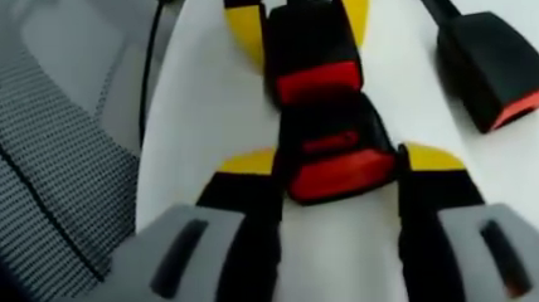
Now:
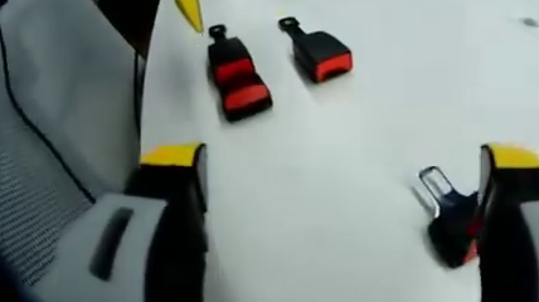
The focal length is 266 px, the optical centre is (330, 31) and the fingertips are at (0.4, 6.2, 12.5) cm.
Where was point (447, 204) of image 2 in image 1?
out of view
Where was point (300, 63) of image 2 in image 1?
[452, 75]
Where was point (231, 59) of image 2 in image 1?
[314, 62]
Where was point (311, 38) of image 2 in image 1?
[474, 26]
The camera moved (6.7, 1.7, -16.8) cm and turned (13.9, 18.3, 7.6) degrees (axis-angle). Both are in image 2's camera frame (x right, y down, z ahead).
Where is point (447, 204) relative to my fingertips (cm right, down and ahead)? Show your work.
Same point in image 1: out of view, so can't triangulate
Depth ≈ 14.8 cm
Right of the camera ≈ 8.5 cm
Down from the camera ≈ 12.5 cm
Offset = (right, down, depth) − fingertips = (8.5, 12.5, 14.8) − (0.4, 6.2, 12.5) = (8.1, 6.3, 2.3) cm
If I closed now, would that point be between the fingertips? no
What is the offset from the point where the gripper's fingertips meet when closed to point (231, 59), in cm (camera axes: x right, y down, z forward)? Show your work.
Same point in image 1: (314, 62)
Lens distortion: small
Corrected for the turn = (314, 62) rotated by (-13.9, -18.3, -7.6) degrees = (229, 145)
Shift in y = 145 − 59 = 86 px
Pixels from centre = 145 − 31 = 114 px
Depth = (focal length × move down − pixels from centre × move ahead) / shift = (266 × 1.7 − 114 × (-16.8)) / 86 = (452.2 − (-1915.2)) / 86 = 2367.4 / 86 = 27.5 cm
Right of the camera ≈ -10.9 cm
Down from the camera ≈ 3.1 cm
Offset = (right, down, depth) − fingertips = (-10.9, 3.1, 27.5) − (0.4, 6.2, 12.5) = (-11.3, -3.1, 15.0) cm
If I closed now, would that point be between the fingertips? no
